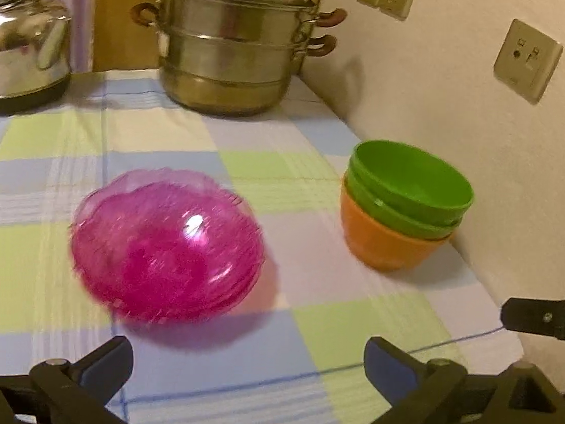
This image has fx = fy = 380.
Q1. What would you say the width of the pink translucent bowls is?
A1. 7 inches

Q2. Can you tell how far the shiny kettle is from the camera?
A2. 19 inches

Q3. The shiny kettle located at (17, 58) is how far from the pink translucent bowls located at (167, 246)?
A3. 18 inches

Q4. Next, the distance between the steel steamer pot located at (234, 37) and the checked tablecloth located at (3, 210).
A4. 16 inches

